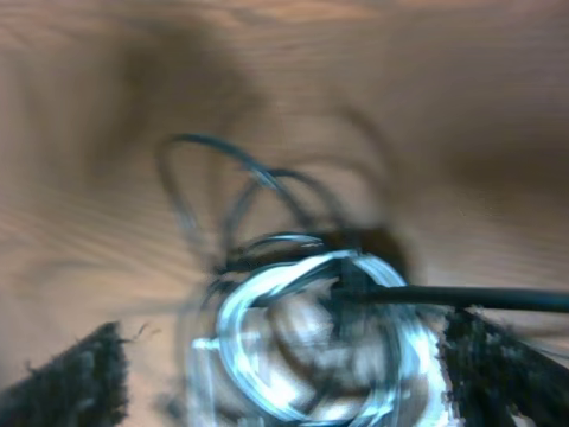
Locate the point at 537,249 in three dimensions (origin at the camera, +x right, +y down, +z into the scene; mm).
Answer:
(115, 16, 177)

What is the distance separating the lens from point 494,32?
0.624 feet

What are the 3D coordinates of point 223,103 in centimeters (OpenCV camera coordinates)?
(-4.1, -7.3, 25.5)

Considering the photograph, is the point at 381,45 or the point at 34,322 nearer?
the point at 381,45

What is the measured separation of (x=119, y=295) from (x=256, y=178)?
0.139 m

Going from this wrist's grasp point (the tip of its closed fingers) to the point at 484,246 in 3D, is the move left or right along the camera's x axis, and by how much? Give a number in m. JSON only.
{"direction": "right", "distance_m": 0.098}

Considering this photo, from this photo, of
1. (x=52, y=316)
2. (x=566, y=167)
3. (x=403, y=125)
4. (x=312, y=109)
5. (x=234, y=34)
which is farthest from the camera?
(x=52, y=316)

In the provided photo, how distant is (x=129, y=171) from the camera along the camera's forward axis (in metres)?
0.286

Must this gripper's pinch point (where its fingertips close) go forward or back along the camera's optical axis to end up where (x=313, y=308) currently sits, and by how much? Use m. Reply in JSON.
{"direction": "forward", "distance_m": 0.122}

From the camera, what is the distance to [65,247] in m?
0.308

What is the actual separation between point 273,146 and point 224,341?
0.125 meters

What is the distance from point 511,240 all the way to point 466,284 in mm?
29

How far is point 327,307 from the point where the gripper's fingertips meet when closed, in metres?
0.123

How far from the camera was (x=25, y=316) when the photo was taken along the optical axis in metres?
0.322

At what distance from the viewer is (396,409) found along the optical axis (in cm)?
19.4

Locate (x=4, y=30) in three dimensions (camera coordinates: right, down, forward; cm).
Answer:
(-28.3, -18.5, 37.5)

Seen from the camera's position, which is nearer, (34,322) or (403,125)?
(403,125)

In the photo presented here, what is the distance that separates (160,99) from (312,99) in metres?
0.120

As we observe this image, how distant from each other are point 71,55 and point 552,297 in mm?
384

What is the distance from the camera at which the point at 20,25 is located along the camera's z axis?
14.32 inches

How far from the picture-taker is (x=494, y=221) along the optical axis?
18.5cm

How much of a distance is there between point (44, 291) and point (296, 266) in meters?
0.233

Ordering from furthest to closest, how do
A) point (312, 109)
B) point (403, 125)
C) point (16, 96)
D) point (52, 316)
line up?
point (16, 96), point (52, 316), point (312, 109), point (403, 125)

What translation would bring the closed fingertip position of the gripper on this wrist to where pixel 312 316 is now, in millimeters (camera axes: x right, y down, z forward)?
(19, 23, 123)

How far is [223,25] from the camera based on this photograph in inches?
10.27

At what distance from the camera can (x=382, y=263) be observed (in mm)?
204
